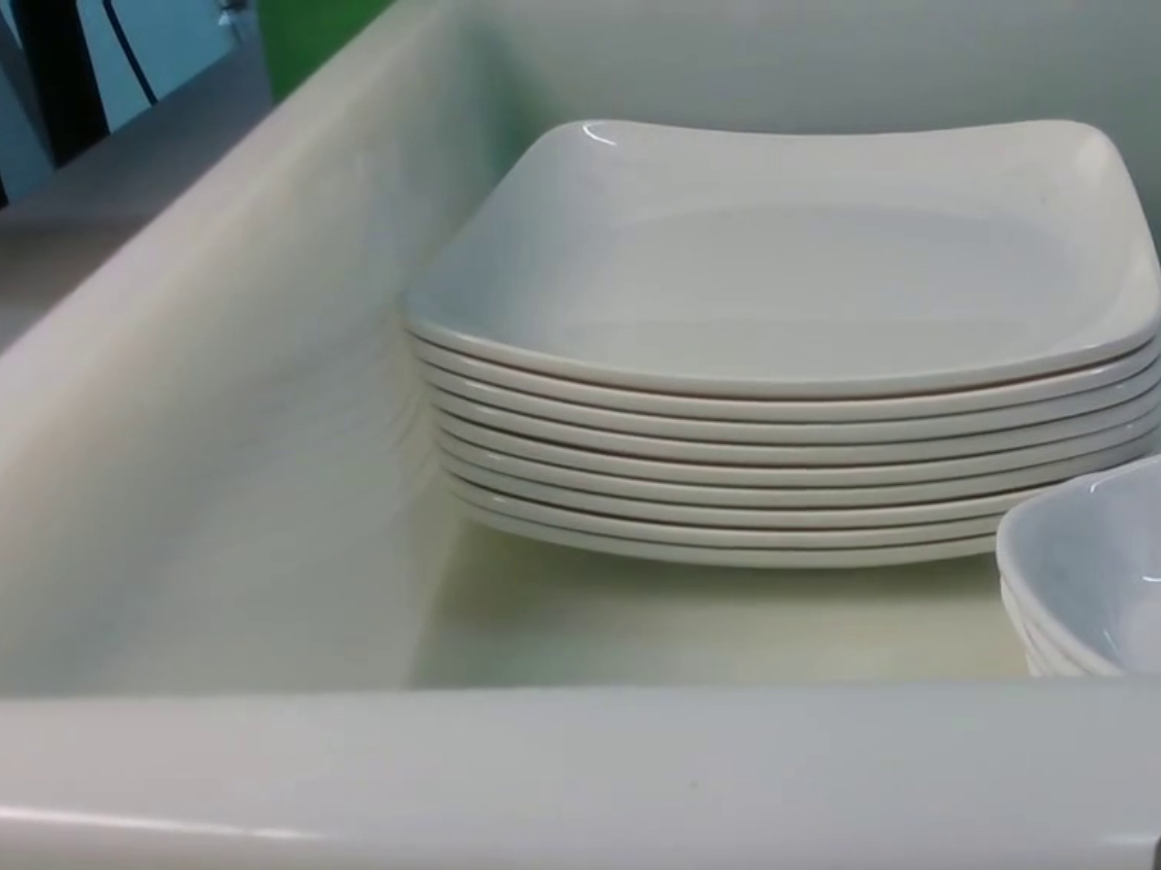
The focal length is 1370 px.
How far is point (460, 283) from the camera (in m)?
0.453
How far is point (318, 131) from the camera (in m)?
0.387
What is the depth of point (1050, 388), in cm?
37.0
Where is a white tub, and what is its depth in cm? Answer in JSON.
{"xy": [419, 803], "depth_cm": 14.0}
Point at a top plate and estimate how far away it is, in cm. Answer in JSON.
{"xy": [682, 260], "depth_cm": 49.0}
